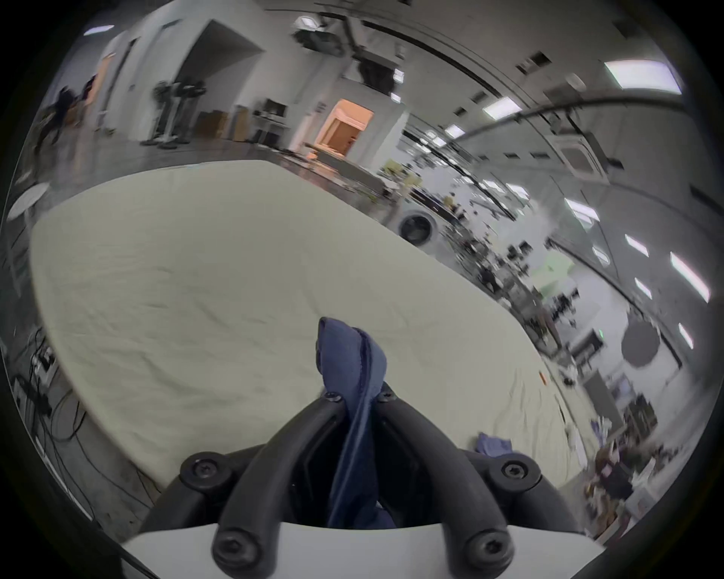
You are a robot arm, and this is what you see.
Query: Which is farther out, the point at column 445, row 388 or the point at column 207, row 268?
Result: The point at column 445, row 388
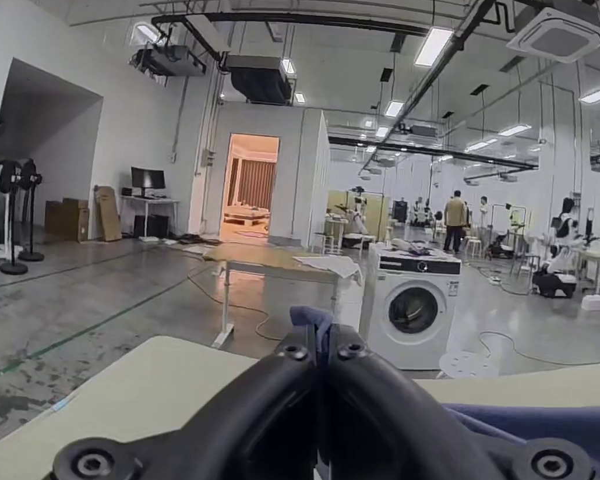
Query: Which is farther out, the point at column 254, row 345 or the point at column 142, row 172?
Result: The point at column 142, row 172
